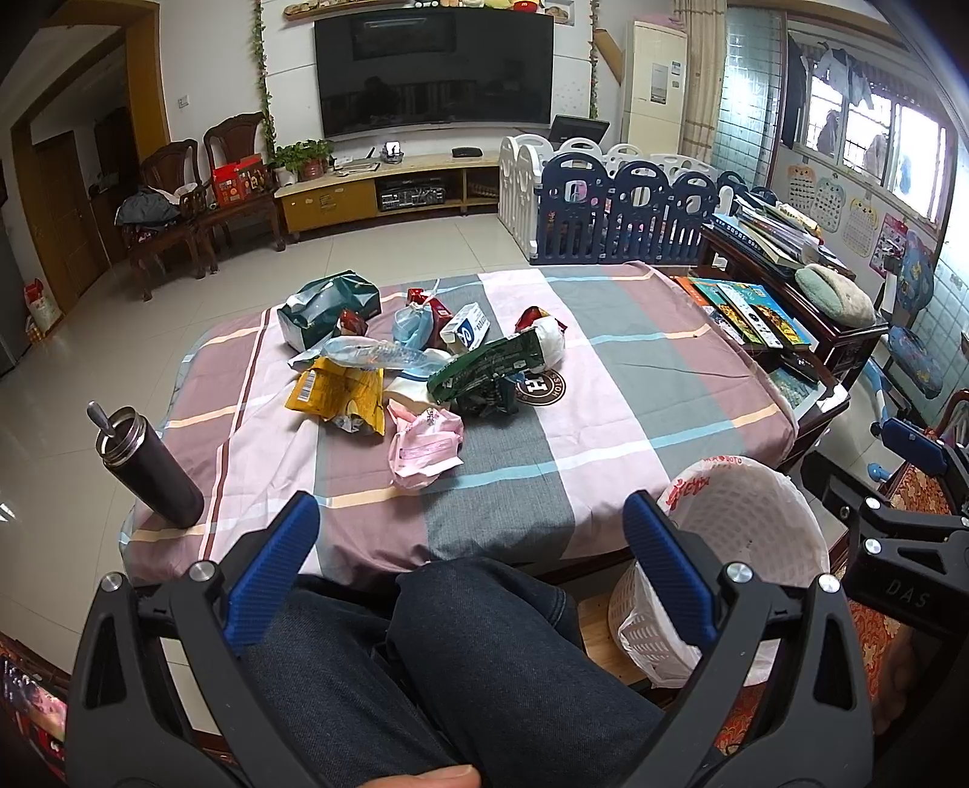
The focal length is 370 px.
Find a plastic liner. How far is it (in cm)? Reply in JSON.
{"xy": [759, 520], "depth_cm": 38.2}
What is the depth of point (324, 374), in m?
0.447
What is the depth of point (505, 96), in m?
2.103
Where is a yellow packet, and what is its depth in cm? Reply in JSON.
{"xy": [338, 397], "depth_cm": 44.5}
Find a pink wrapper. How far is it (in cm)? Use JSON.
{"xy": [424, 448], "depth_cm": 37.8}
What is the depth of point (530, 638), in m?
0.225
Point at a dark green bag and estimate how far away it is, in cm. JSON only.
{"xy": [329, 310], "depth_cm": 55.2}
